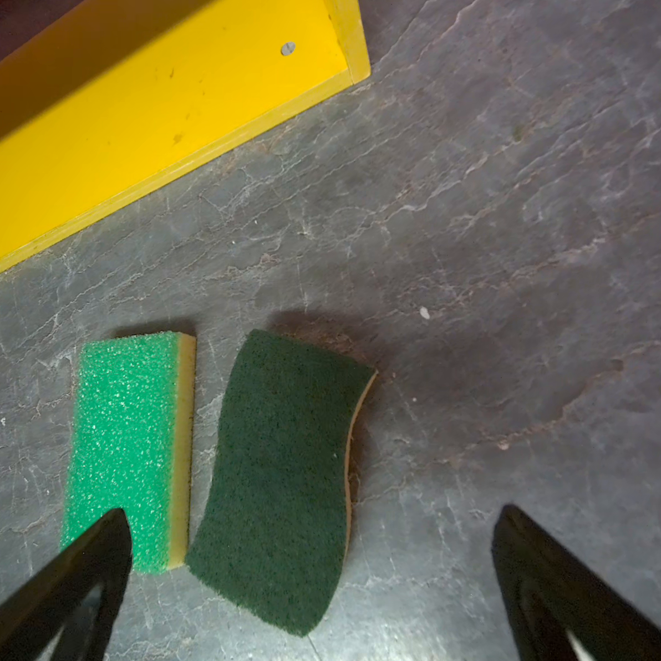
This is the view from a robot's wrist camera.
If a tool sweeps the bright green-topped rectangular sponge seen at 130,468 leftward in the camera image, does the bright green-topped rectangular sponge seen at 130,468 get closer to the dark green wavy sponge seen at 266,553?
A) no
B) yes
A
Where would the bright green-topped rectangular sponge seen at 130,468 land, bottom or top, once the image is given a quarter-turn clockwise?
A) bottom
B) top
B
